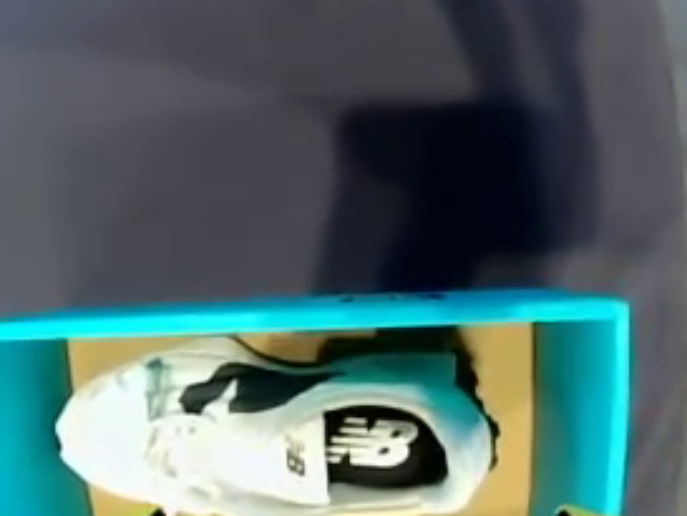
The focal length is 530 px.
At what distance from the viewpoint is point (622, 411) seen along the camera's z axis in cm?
21.3

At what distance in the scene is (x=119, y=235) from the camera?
1.252ft

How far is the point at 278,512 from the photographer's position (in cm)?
26.6

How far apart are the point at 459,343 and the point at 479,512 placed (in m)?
0.13

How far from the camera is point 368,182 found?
36.5 centimetres

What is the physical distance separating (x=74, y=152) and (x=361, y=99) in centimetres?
23.2

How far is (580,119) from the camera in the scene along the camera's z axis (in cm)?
35.3

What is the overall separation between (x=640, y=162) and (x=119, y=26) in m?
0.42

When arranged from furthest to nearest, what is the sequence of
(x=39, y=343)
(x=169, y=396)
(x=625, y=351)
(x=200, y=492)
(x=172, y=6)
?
(x=172, y=6) → (x=39, y=343) → (x=169, y=396) → (x=200, y=492) → (x=625, y=351)

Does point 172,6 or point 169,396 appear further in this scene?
point 172,6

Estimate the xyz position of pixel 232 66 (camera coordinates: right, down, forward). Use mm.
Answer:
(-83, -145, 378)

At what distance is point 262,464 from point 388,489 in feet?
0.24

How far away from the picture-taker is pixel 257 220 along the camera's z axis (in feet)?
1.22

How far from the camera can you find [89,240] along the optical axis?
0.38 meters

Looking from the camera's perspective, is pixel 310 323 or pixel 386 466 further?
pixel 386 466

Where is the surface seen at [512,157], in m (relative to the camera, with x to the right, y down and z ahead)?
(0.117, -0.072, 0.356)

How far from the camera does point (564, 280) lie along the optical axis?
34.9cm

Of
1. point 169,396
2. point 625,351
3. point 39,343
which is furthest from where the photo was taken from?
point 39,343

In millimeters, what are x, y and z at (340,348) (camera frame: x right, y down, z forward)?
(-2, 62, 360)

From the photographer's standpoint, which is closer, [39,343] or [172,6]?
[39,343]

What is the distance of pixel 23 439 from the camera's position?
31.3 cm

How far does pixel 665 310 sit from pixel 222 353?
31.7 cm

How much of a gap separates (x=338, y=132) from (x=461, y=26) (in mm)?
123
